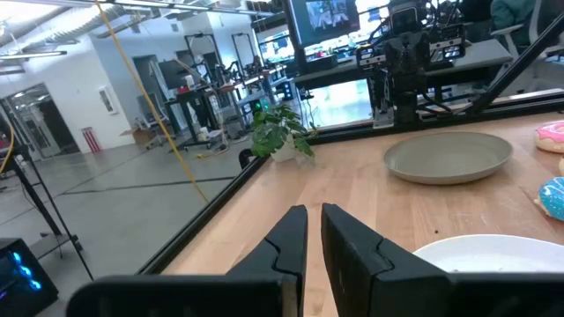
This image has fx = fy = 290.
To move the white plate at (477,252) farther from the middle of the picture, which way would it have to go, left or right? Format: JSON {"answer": "right"}
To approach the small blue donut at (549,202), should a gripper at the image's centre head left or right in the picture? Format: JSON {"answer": "right"}
